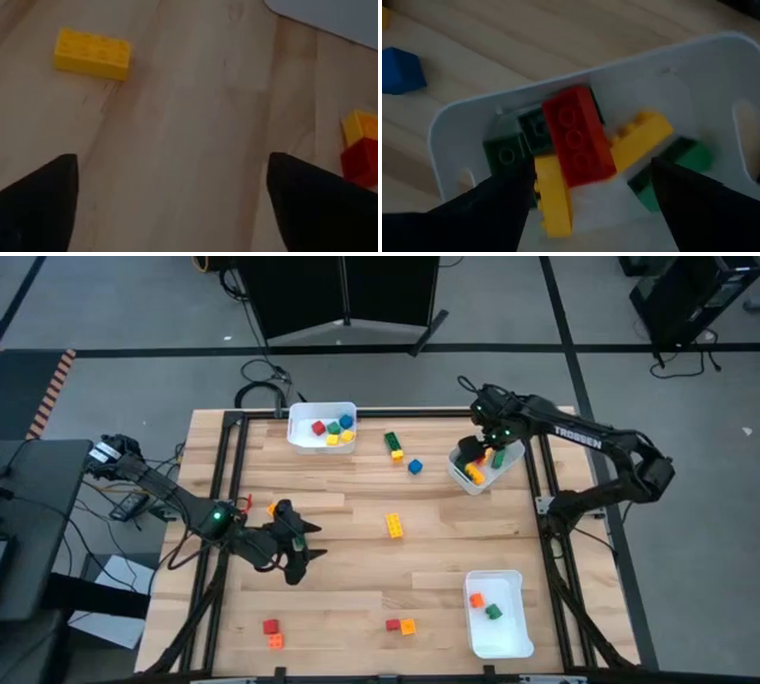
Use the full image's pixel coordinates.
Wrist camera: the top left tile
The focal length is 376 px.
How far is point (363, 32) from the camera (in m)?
0.425
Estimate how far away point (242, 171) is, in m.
0.308
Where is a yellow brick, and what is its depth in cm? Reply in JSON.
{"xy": [92, 54], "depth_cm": 32.3}
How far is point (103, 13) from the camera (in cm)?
38.5
